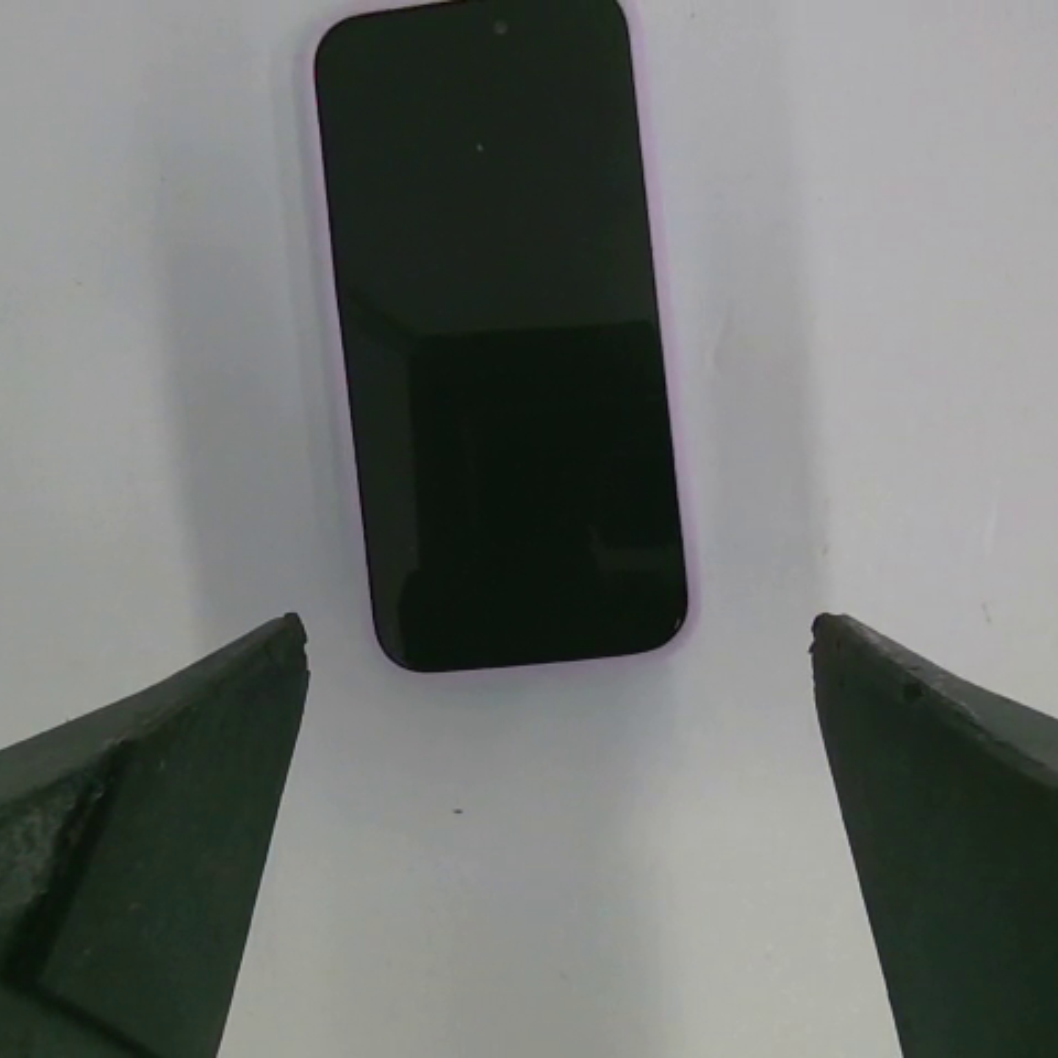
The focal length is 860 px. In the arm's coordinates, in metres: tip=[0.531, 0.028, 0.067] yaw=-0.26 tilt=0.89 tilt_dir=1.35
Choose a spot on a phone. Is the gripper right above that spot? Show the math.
Phone: pixel (479, 120)
Spot straight below the gripper: (570, 617)
Gap right in the image ≈ -0.019 m
Gap up in the image ≈ 0.109 m
Image right, in the arm's axes = (cos(yaw), sin(yaw)) = (cos(-0.26), sin(-0.26)) = (0.966, -0.257)
Image up, in the arm's axes = (-sin(yaw), cos(yaw)) = (0.257, 0.966)
Move = gap right * image right + gap up * image up = -0.019 * (0.966, -0.257) + 0.109 * (0.257, 0.966) = (0.010, 0.110) m
Target = tip + move = (0.531, 0.028) + (0.010, 0.110) = (0.541, 0.138) m
Distance to move = sqrt(0.010^2 + 0.110^2) = 0.110 m
Lined up (within 0.02 m)? 0.110 >= 0.02, so no
